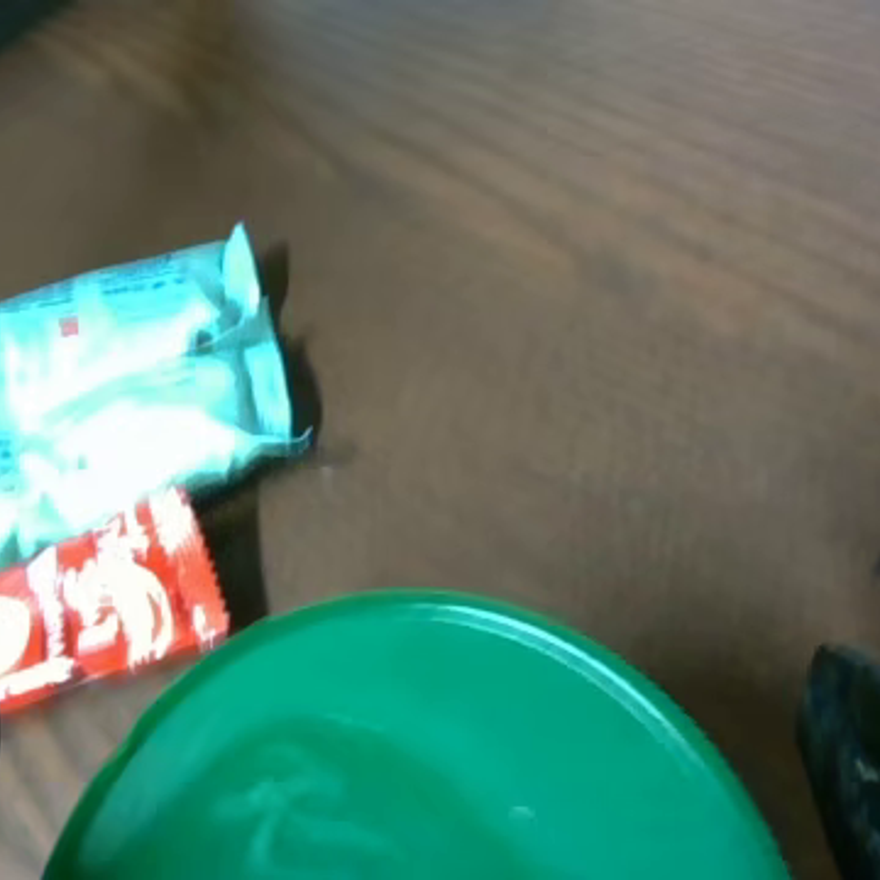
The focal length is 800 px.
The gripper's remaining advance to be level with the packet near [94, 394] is 4.1 in.
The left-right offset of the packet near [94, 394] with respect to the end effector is 2.8 in to the left.
